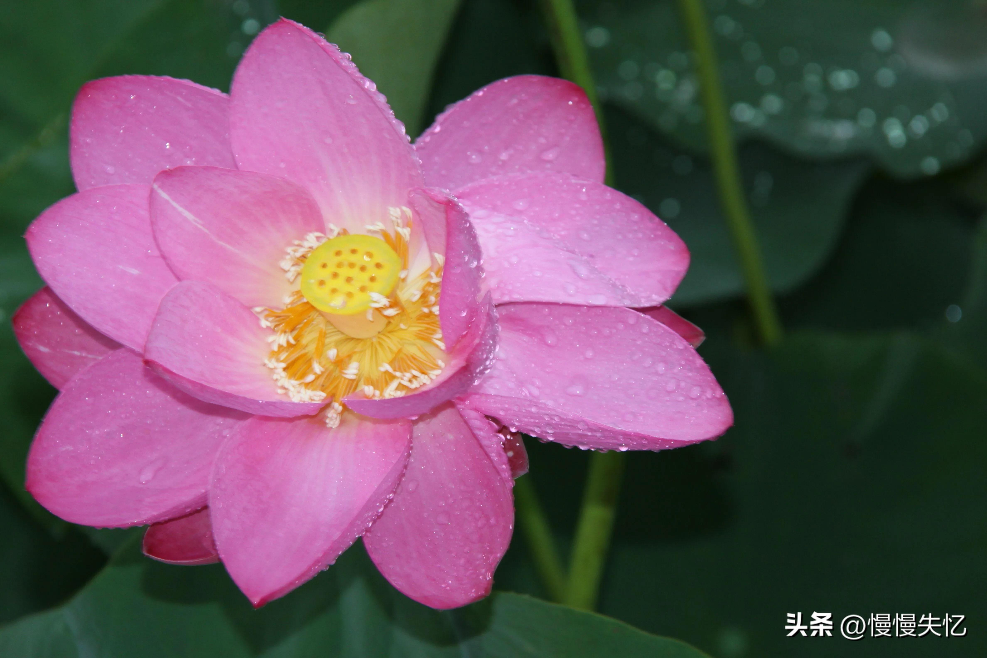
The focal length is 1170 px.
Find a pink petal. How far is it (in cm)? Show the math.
Position in the image: (599, 379)
Opposite edges: (495, 359), (729, 406)
Size in the image = sqrt((729 - 495)**2 + (406 - 359)**2) = 239 px
Physical size ~ 6.5 cm
Depth = focal length * physical size / size in the image = 1170 * 6.5 / 239 = 31.8 cm
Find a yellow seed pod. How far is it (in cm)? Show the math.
Position in the image: (349, 273)
Opposite edges: (301, 290), (400, 257)
Size in the image = sqrt((400 - 301)**2 + (290 - 257)**2) = 104 px
Physical size ~ 3.1 cm
Depth = focal length * physical size / size in the image = 1170 * 3.1 / 104 = 34.9 cm
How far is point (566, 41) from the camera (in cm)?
40.1
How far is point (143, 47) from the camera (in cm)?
46.4
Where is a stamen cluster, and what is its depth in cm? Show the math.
Position in the image: (346, 355)
Opposite edges: (271, 375), (439, 292)
Size in the image = sqrt((439 - 271)**2 + (375 - 292)**2) = 187 px
Physical size ~ 5.9 cm
Depth = focal length * physical size / size in the image = 1170 * 5.9 / 187 = 36.9 cm
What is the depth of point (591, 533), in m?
0.417
